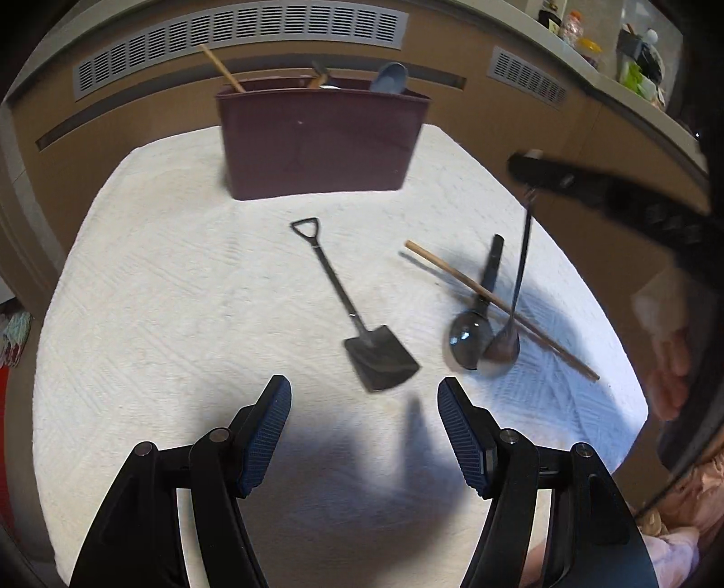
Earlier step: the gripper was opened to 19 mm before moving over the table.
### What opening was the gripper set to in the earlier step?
19 mm

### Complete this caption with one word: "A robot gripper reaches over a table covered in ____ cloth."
white

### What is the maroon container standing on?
the white-covered table

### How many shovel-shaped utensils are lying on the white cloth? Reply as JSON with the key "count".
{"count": 1}

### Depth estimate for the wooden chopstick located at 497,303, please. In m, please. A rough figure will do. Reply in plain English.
Along the camera's viewing axis, the wooden chopstick located at 497,303 is 0.19 metres out.

